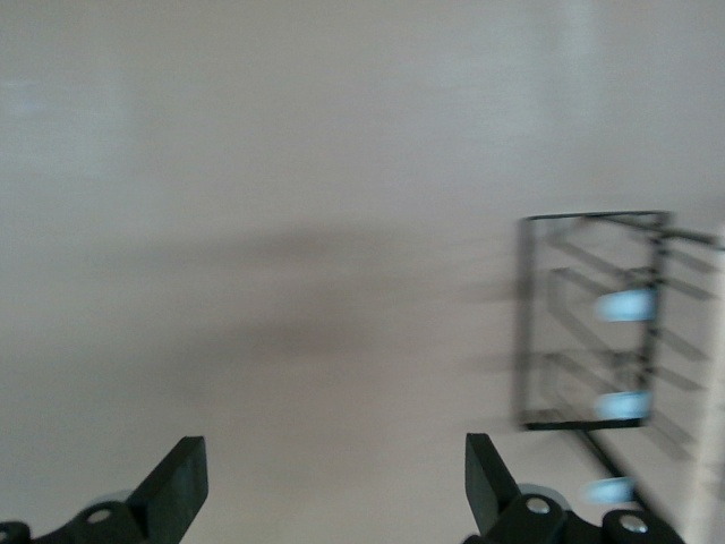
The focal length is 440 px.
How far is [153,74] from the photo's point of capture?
39.9cm

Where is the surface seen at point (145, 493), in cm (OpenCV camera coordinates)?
(-5.8, 5.7, 11.5)

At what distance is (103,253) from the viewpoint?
1.450ft

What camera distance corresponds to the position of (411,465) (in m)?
0.493

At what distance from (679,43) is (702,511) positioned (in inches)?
19.50

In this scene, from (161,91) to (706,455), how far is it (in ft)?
2.216

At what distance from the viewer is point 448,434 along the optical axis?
0.482m

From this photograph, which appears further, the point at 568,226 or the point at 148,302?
the point at 148,302

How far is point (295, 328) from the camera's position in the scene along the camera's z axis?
1.498 feet

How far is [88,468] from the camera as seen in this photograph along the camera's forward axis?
1.657ft

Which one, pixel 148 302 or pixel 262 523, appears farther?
pixel 262 523

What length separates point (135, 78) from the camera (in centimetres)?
40.1

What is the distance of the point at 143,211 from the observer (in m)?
0.431

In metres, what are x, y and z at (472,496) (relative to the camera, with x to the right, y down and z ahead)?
(0.034, 0.070, 0.140)

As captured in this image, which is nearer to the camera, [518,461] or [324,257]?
[324,257]

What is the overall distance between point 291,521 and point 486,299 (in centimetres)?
34.7

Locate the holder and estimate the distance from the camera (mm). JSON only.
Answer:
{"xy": [595, 323], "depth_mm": 446}

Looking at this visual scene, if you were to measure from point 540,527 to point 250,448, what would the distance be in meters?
0.453
